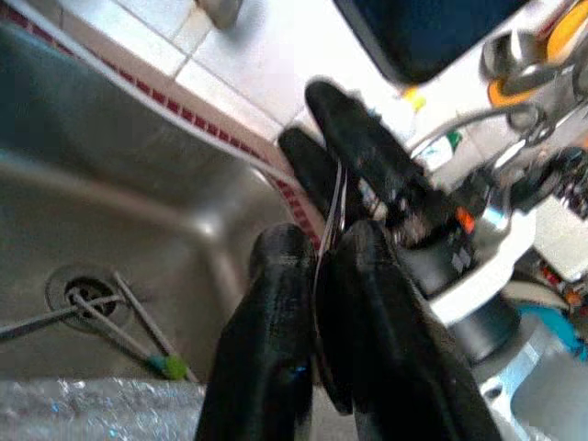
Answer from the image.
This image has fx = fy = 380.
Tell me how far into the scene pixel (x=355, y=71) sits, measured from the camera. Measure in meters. 0.590 m
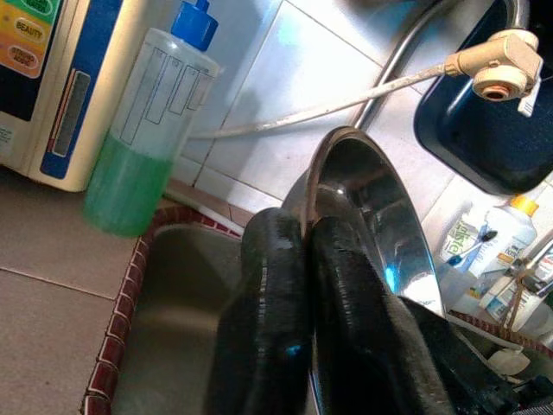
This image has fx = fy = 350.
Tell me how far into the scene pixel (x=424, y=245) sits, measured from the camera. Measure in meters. 0.231 m
